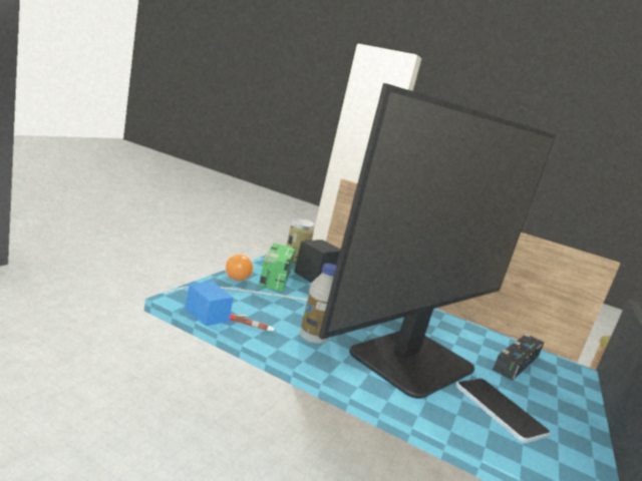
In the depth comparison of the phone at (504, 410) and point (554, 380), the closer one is the phone at (504, 410).
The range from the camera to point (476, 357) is 39.9 inches.
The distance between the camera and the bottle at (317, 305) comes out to 35.2 inches.
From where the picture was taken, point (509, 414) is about 32.1 inches away.
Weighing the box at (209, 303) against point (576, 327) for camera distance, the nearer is the box at (209, 303).
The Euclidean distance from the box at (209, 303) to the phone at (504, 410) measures 21.4 inches.
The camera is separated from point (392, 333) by 39.7 inches.
